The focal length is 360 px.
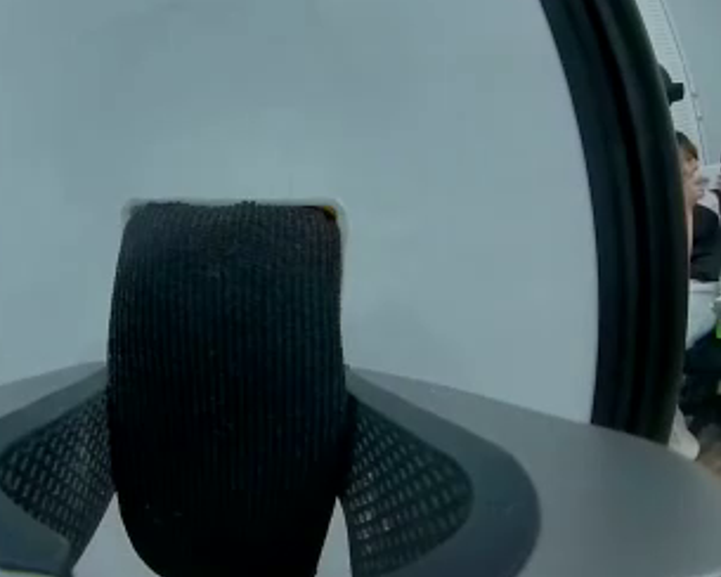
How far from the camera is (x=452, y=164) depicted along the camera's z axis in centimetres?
11.6

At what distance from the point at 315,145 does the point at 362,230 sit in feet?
0.103

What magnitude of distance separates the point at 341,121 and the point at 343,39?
2.9cm

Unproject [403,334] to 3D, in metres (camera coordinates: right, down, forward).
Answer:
(0.014, 0.015, 0.127)

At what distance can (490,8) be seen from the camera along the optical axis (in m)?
0.105

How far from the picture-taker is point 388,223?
11.7 cm

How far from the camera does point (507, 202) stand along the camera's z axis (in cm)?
12.1

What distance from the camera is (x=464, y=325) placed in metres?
0.129

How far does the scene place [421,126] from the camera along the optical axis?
4.39 inches

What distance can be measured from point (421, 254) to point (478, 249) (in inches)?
0.76

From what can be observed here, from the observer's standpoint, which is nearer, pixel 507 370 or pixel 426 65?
pixel 426 65

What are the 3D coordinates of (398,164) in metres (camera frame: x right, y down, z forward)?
(0.013, -0.038, 0.113)

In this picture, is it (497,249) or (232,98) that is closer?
(232,98)

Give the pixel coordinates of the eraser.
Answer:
(230, 374)

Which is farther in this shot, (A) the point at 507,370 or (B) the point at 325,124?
(A) the point at 507,370

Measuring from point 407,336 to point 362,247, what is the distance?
0.034 meters

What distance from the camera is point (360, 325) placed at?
12.4cm

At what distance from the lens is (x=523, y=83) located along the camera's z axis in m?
0.113
